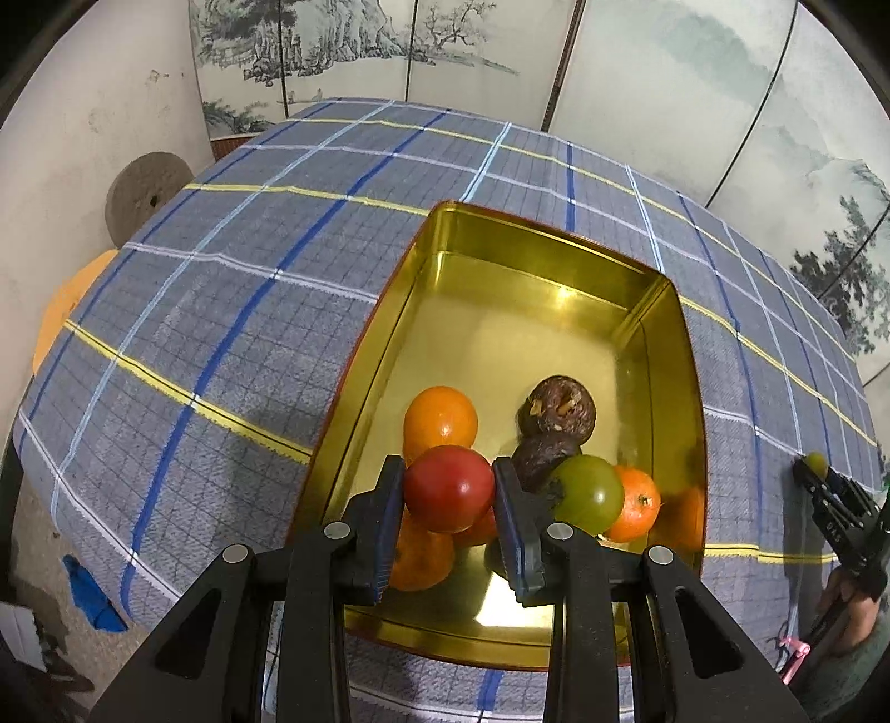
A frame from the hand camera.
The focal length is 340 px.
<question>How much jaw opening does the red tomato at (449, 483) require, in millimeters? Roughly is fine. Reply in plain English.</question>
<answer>The width across the red tomato at (449, 483) works out to 30 millimeters.</answer>
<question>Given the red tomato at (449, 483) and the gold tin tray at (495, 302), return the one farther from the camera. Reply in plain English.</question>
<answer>Of the pair the red tomato at (449, 483) and the gold tin tray at (495, 302), the one farther out is the gold tin tray.</answer>
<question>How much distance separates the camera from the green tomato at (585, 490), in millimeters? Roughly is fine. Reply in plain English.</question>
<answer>Along the camera's viewing axis, the green tomato at (585, 490) is 120 millimeters out.</answer>
